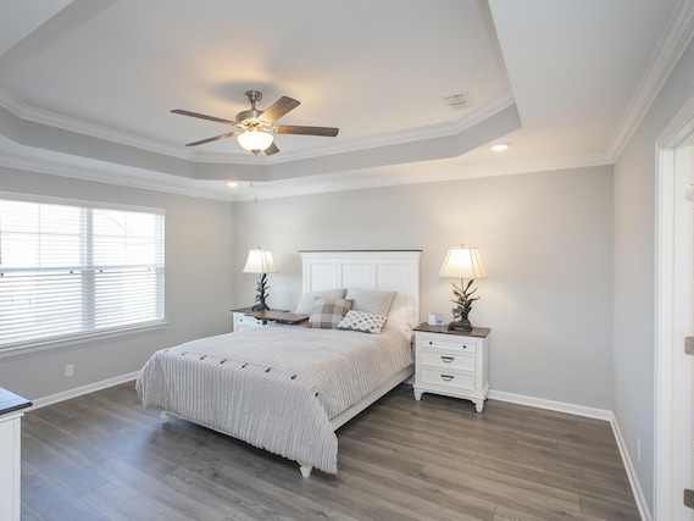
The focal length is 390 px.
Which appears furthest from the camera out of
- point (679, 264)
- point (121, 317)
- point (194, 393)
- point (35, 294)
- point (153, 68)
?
point (121, 317)

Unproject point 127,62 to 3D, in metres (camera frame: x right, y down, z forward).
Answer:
(-1.37, -1.23, 2.39)

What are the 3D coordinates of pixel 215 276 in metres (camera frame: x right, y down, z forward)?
(-1.93, 0.23, 5.66)

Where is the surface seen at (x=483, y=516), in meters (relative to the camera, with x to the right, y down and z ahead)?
(0.78, 1.47, 2.28)

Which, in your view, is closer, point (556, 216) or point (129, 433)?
point (129, 433)

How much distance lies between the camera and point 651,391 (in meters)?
2.16

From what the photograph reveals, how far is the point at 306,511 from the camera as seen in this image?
2287mm

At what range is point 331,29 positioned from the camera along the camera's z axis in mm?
2102

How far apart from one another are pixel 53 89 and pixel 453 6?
108 inches

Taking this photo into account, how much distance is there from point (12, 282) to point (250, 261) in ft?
8.06

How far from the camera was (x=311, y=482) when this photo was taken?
2.58 meters

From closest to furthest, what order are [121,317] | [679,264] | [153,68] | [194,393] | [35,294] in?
1. [679,264]
2. [153,68]
3. [194,393]
4. [35,294]
5. [121,317]

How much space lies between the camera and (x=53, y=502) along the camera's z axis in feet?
7.59

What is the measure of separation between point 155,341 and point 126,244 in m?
1.26

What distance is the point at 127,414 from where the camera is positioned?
3.59 metres

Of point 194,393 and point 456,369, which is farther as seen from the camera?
point 456,369

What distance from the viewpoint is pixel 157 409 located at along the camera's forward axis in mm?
3477

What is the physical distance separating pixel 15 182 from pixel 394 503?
4.25 meters

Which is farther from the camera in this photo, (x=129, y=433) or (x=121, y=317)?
(x=121, y=317)

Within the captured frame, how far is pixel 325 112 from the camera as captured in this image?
3.27 meters

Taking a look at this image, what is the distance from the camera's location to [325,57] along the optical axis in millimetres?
2393

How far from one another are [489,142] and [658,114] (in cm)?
126

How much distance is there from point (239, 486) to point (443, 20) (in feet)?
9.81
